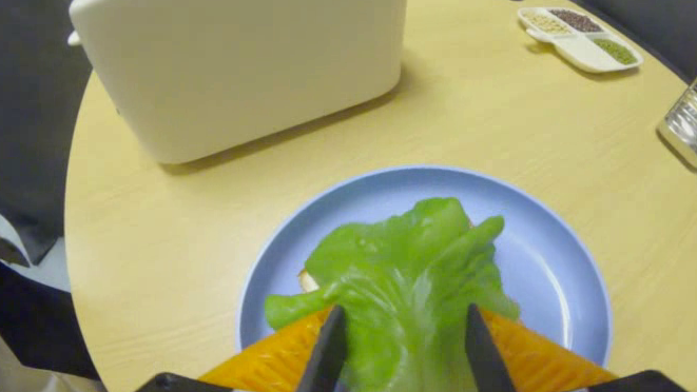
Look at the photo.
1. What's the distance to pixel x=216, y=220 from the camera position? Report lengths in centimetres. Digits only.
23.9
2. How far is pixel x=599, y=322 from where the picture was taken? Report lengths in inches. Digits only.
5.8
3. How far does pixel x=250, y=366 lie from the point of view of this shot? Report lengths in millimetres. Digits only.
100
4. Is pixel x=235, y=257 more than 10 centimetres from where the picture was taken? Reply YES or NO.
YES
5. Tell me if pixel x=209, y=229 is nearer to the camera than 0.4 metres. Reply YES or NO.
YES
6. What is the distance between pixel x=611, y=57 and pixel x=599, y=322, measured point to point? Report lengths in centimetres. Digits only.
37.6
